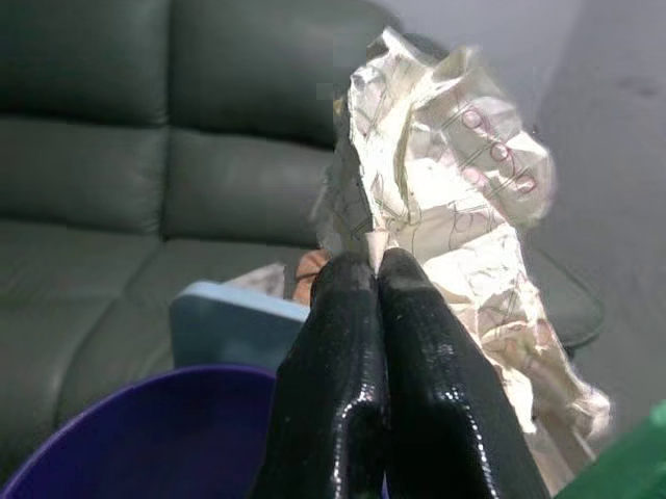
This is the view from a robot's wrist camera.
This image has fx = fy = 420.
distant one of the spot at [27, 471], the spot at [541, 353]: spot at [27, 471]
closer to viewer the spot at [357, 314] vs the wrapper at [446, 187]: spot at [357, 314]
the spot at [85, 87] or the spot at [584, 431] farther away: spot at [85, 87]
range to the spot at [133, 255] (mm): 866
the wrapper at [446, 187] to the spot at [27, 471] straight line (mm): 379
